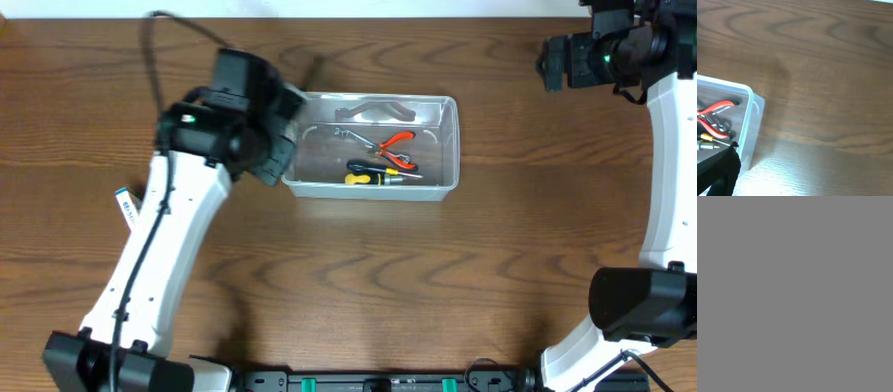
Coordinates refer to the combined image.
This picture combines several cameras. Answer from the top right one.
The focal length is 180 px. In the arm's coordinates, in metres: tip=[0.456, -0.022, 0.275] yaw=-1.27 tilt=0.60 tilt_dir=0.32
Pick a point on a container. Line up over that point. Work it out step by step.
Container: at (749, 122)
Going straight down, the gripper lands at: (824, 136)
Offset right in the image ≈ -0.128 m
Offset up in the image ≈ 0.025 m
Image right, in the arm's axes = (cos(yaw), sin(yaw)) = (cos(-1.27), sin(-1.27)) = (0.296, -0.955)
Image up, in the arm's axes = (-sin(yaw), cos(yaw)) = (0.955, 0.296)
Move = offset right × image right + offset up × image up = -0.128 × (0.296, -0.955) + 0.025 × (0.955, 0.296) = (-0.014, 0.130) m
Goal = tip + move = (0.456, -0.022) + (-0.014, 0.130) = (0.442, 0.108) m
Distance to move = √((-0.014)² + 0.130²) = 0.131 m
Lined up to begin with (within 0.02 m)? 0.131 ≥ 0.02, so no
